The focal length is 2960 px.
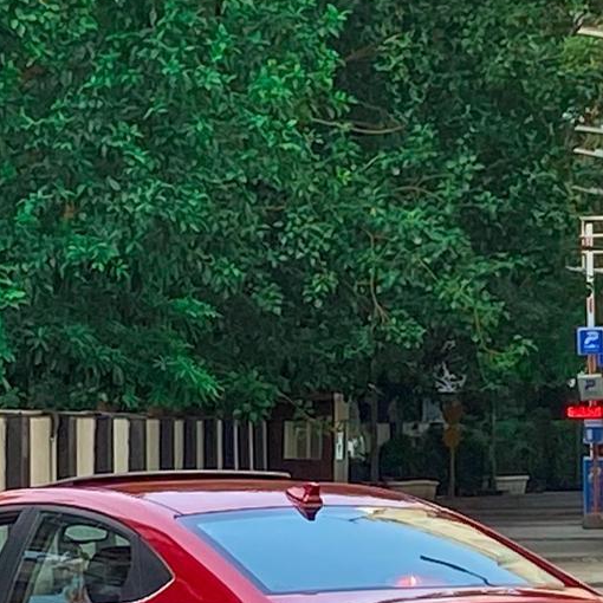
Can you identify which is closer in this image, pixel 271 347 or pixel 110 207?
pixel 110 207

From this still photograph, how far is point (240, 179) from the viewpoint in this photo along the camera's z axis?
33.5 m

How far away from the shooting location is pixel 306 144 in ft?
123

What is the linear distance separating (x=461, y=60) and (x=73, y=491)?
3632 centimetres

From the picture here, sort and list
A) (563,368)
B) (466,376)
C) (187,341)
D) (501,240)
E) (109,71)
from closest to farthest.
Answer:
(109,71)
(187,341)
(501,240)
(466,376)
(563,368)

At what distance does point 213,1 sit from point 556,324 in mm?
25639

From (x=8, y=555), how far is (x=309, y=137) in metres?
28.9

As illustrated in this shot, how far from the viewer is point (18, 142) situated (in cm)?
3111

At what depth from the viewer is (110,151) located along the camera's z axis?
3134 cm

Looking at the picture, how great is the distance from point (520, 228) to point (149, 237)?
15825mm

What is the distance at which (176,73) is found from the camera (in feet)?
102

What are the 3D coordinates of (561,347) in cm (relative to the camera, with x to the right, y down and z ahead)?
(621, 109, 7111)

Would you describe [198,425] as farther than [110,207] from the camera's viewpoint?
Yes

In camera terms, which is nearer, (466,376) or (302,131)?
(302,131)

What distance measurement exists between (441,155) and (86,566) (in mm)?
35205

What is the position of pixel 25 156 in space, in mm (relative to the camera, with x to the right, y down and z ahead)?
(-2977, -1564, 31885)

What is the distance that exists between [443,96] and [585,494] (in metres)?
17.7

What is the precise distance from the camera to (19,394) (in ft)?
113

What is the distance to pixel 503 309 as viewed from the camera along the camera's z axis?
4417cm

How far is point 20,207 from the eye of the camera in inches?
1269

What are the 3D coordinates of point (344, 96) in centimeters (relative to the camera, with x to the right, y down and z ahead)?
(56, -265, 3841)

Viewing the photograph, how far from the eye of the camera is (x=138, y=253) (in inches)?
1251

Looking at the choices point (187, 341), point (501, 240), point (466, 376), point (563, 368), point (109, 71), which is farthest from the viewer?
point (563, 368)
